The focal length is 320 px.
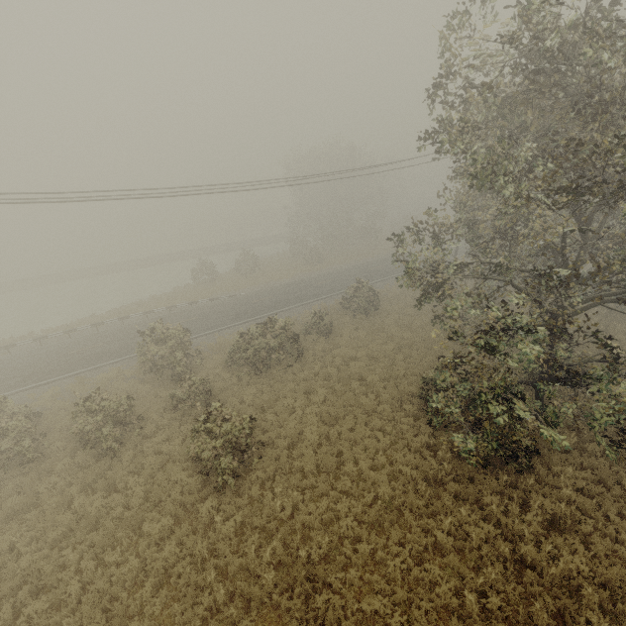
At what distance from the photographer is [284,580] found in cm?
917

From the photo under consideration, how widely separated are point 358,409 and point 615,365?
972 cm

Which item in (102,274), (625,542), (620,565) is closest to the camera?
(620,565)

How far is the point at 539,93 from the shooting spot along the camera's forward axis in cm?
783

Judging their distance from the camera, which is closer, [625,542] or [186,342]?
[625,542]

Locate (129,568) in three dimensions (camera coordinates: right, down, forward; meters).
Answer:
(-5.72, 7.94, 9.88)

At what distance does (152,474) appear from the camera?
512 inches

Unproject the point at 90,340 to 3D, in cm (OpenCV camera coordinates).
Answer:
(-1812, 221, 2592)

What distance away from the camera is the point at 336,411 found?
15873mm

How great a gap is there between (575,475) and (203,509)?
13.1 meters

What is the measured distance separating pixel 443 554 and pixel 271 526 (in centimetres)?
538

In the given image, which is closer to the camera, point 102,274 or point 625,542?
point 625,542

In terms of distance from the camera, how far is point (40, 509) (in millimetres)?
12050

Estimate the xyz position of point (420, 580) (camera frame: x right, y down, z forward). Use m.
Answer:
(2.95, 7.35, 8.66)

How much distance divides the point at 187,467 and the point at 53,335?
21.0 meters

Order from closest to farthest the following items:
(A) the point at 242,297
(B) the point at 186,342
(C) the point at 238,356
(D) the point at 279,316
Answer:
1. (C) the point at 238,356
2. (B) the point at 186,342
3. (D) the point at 279,316
4. (A) the point at 242,297

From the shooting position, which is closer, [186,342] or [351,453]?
[351,453]

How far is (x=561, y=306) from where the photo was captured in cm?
1152

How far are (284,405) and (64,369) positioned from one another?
16644 millimetres
